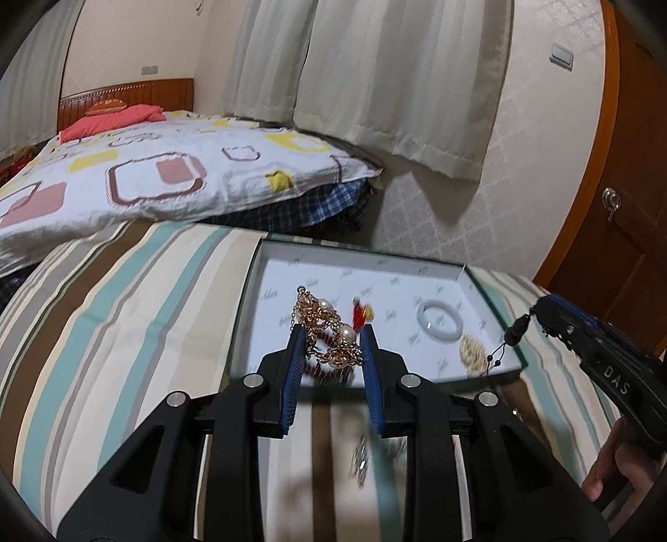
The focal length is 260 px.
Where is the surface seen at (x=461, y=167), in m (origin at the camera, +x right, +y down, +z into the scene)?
(0.394, -0.314, 0.679)

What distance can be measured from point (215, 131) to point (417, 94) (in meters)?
0.80

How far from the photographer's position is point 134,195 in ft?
1.32

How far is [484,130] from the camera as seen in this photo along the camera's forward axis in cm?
61.6

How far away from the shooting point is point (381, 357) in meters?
0.09

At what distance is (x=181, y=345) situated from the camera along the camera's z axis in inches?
8.19

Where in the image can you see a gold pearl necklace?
[329, 334]

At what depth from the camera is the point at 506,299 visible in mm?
391

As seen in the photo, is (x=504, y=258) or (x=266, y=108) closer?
(x=504, y=258)

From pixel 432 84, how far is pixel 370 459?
0.94m

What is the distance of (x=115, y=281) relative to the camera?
24.1cm

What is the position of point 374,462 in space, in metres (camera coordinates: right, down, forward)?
(0.033, 0.155, 0.161)

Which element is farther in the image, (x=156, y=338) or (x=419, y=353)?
(x=419, y=353)

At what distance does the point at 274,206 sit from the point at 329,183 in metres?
0.20

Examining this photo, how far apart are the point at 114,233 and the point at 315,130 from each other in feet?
2.93

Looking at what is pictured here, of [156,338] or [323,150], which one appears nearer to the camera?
[156,338]

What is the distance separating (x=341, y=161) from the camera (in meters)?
0.82

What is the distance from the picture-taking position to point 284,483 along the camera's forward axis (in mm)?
135
